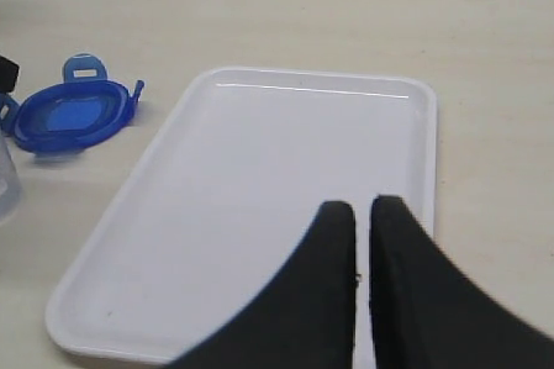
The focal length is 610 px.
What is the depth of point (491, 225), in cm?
38.6
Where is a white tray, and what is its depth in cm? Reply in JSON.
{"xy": [222, 194], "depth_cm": 41.3}
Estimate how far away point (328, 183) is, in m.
0.419
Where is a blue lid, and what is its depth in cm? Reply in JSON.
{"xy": [80, 112], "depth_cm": 49.0}
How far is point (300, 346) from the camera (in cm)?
6.6
